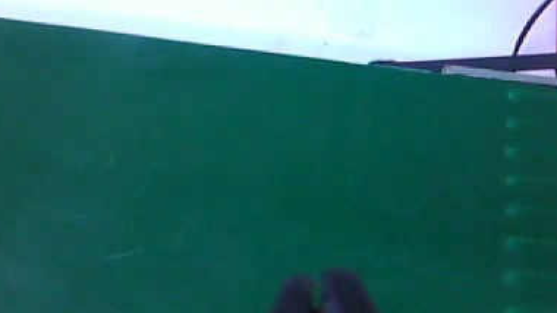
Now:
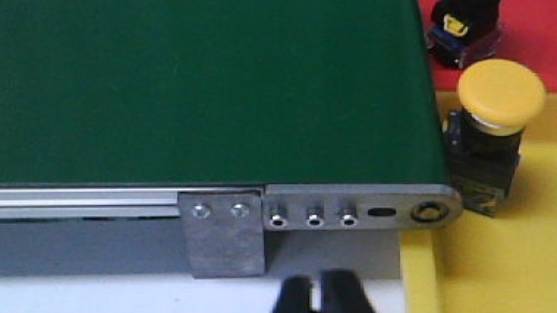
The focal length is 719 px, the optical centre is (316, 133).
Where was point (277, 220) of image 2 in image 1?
out of view
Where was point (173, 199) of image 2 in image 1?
out of view
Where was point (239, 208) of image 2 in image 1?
out of view
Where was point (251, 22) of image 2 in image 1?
[419, 170]
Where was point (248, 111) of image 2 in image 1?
[405, 291]
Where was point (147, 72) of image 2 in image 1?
[300, 223]
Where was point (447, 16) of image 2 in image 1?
out of view
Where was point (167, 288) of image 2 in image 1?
out of view
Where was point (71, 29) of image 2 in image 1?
[227, 158]
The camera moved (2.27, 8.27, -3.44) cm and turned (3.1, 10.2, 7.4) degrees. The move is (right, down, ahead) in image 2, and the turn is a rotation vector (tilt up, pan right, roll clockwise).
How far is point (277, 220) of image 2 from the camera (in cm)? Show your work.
Match in image 1: out of view, so can't triangulate
Depth by eye ≈ 29.3 cm
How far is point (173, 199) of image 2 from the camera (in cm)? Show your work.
Match in image 1: out of view, so can't triangulate
Depth by eye ≈ 28.6 cm
